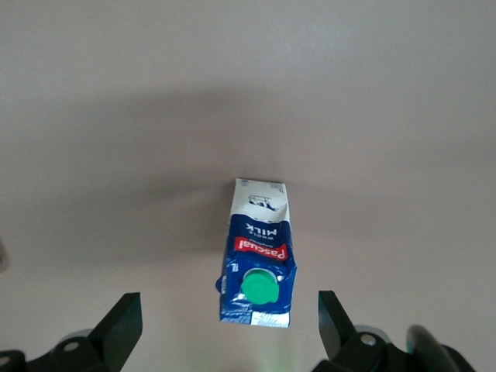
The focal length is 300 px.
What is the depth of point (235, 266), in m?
0.290
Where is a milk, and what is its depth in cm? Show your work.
Position in the image: (258, 256)
Endpoints: (226, 249), (293, 257)
Size in the image = sqrt((293 - 226)^2 + (257 - 249)^2) = 67 px
True size ≈ 6.9 cm
Depth = focal length * true size / size in the image = 300 * 6.9 / 67 = 30.9 cm
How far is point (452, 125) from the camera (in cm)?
42.7
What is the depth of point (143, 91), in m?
0.410
